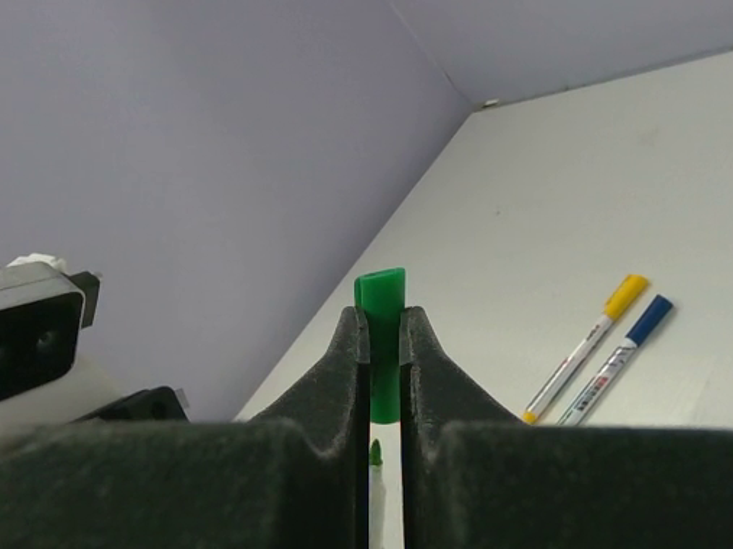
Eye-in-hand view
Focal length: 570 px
Estimate the camera's range to the spot at pixel (551, 325).
[a] 27.6 cm
[b] 46.3 cm
[c] 16.5 cm
b
Estimate the camera's range to the spot at pixel (654, 230).
[a] 99.9 cm
[b] 67.2 cm
[c] 148.7 cm
[d] 45.2 cm
d
Estimate the camera's range to the spot at pixel (392, 497).
[a] 84.2 cm
[b] 46.0 cm
[c] 25.2 cm
b
Estimate the camera's range to the spot at pixel (278, 451).
[a] 5.6 cm
[b] 8.6 cm
[c] 3.6 cm
[d] 13.3 cm
c
Estimate the camera's range to the spot at pixel (675, 250).
[a] 42.2 cm
[b] 23.3 cm
a
Estimate the camera's range to the spot at pixel (525, 250).
[a] 225.4 cm
[b] 55.5 cm
[c] 111.9 cm
b
How far is the spot at pixel (545, 150) from me, looking through this camera?
[a] 96.1 cm
[b] 65.9 cm
[c] 140.2 cm
[d] 204.4 cm
b
